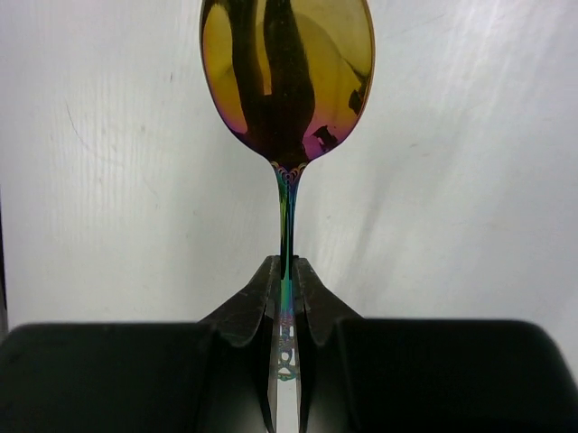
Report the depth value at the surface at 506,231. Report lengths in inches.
7.6 in.
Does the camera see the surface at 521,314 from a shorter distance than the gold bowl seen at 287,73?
Nope.
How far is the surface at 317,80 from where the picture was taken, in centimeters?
10.0 cm.
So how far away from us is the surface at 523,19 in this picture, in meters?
0.163 m.
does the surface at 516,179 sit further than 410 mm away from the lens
Nope.
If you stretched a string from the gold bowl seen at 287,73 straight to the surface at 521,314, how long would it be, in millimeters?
197 mm.
